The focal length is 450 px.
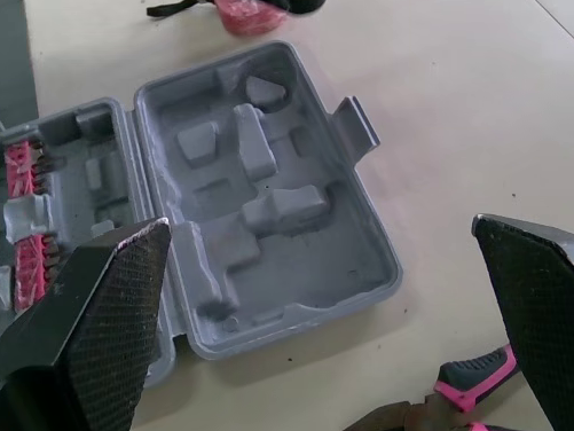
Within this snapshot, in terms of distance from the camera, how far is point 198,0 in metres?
0.372

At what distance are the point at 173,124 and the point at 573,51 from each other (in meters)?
0.293

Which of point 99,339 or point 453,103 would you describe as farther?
point 453,103

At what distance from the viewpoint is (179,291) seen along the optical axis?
9.75 inches

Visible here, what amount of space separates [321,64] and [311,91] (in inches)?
1.90

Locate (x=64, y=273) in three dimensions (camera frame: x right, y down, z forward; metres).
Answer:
(-0.035, 0.009, 0.071)

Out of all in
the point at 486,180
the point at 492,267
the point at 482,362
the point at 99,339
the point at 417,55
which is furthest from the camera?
the point at 417,55

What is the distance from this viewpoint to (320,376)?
23.8 cm

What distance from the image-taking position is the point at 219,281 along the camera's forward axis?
0.846 feet

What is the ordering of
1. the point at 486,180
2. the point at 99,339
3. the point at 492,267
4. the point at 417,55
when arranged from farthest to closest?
the point at 417,55 > the point at 486,180 > the point at 492,267 > the point at 99,339

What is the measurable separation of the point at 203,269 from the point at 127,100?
163mm

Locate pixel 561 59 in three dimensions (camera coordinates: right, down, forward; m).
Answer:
(0.197, -0.112, 0.314)

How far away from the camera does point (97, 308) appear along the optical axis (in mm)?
66

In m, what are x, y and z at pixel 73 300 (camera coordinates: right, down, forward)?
(-0.031, 0.012, 0.065)

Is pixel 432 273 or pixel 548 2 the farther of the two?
pixel 548 2

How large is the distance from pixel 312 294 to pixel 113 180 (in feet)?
0.494

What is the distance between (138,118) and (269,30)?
12.9 centimetres

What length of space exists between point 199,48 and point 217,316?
21.9 centimetres

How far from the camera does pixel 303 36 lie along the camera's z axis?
34.7 centimetres

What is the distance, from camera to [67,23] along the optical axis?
38.4 cm

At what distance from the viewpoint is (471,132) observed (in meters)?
0.293

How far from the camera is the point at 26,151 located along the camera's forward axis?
0.307 metres

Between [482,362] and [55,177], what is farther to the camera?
[55,177]
